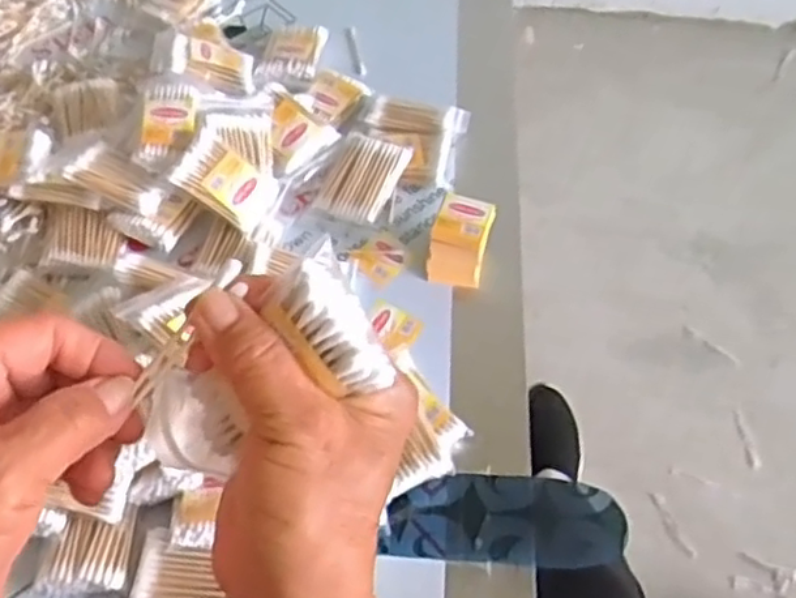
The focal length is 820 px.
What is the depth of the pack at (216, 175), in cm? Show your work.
Endpoints: (183, 153), (266, 213)
Physical size ~ 8.0 cm
Size in pixels = sqrt((266 - 183)**2 + (213 - 153)**2) = 102 px
Depth = focal length * physical size / size in pixels = 820 * 8.0 / 102 = 64.3 cm
